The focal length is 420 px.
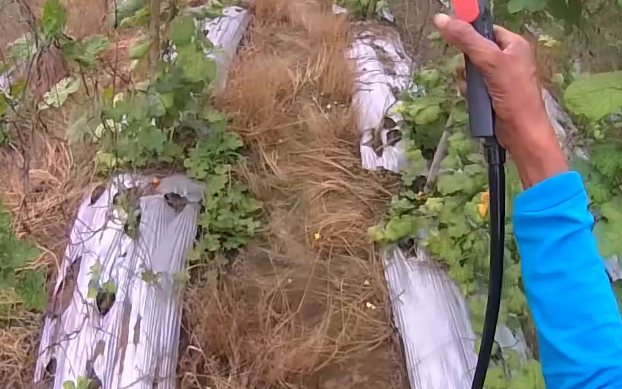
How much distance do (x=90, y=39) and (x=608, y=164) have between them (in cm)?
132.1

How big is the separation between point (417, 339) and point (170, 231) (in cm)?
114.3

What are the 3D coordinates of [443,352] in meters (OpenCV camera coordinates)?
(0.509, 0.607, 1.475)

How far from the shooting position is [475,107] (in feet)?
1.107

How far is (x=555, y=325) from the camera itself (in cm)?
30.3

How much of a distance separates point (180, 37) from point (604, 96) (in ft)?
5.058

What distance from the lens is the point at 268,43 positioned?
3.262 m

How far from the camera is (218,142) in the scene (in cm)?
221.3

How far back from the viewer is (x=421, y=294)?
170.5cm

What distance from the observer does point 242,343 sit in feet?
4.422

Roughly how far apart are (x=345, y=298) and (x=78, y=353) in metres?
1.104

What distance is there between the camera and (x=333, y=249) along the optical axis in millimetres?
1925

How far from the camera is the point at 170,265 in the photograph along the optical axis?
1.594 metres

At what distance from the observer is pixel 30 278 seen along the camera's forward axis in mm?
594

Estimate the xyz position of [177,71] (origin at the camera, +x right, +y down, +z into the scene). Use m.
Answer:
(-0.586, -0.544, 1.712)

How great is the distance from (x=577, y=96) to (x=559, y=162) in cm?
80.4

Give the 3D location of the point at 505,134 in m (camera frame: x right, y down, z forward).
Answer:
(0.169, -0.056, 0.336)
